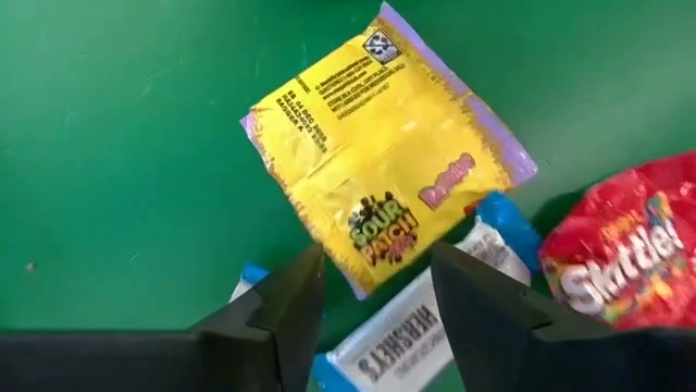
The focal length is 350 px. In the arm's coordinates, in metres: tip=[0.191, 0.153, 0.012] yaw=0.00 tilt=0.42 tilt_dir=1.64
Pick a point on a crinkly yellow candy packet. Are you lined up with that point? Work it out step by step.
Crinkly yellow candy packet: at (387, 158)
Spot straight below the gripper: (381, 257)
Offset right in the image ≈ 0.002 m
Offset up in the image ≈ 0.033 m
Image right, in the arm's axes = (cos(yaw), sin(yaw)) = (cos(0.00), sin(0.00)) = (1.000, 0.000)
Image up, in the arm's axes = (-sin(yaw), cos(yaw)) = (0.000, 1.000)
Move = offset right * image right + offset up * image up = 0.002 * (1.000, 0.000) + 0.033 * (0.000, 1.000) = (0.002, 0.033) m
New position = tip + move = (0.191, 0.153) + (0.002, 0.033) = (0.193, 0.186) m
Distance to move = sqrt(0.002^2 + 0.033^2) = 0.033 m
Lined up (within 0.02 m)? 0.033 >= 0.02, so no
